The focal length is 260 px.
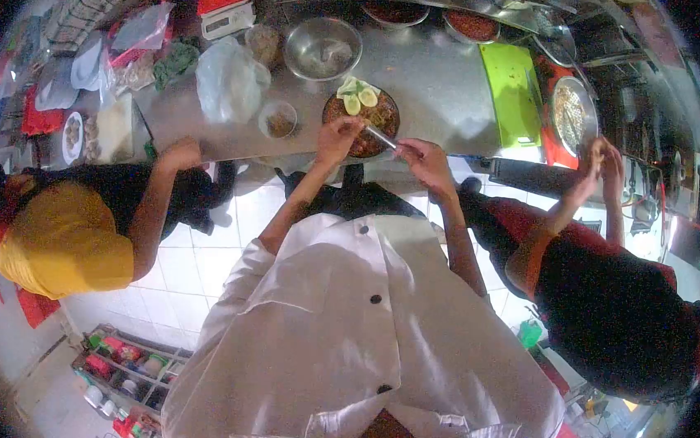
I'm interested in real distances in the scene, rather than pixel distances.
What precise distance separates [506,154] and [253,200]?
133.8cm

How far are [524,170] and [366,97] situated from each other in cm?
75.9

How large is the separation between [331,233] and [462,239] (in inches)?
8.85

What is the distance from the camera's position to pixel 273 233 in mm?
430

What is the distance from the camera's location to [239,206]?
4.849ft

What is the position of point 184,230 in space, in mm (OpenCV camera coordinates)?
(-1152, 72, 1500)

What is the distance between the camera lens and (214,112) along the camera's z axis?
52.4 centimetres

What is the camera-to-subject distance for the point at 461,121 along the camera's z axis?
600 millimetres

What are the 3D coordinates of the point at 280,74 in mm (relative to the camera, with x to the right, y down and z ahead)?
(-164, -350, 526)

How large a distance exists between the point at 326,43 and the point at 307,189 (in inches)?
15.32

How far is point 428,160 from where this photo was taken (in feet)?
1.434

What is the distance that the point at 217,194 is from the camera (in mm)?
1400

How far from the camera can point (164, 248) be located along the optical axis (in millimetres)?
1496

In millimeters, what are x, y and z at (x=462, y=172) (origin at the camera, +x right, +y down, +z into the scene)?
(687, -290, 1431)

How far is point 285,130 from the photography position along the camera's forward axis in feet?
1.900

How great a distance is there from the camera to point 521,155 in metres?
0.624
